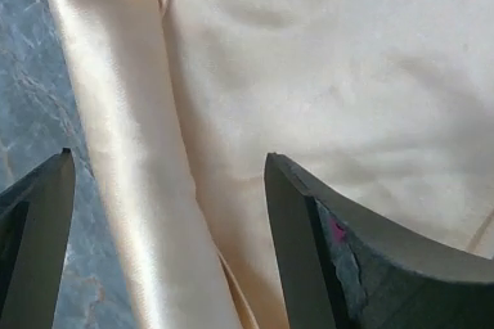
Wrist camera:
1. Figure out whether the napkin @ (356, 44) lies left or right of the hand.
right
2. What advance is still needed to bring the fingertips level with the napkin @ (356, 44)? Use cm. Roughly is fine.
7
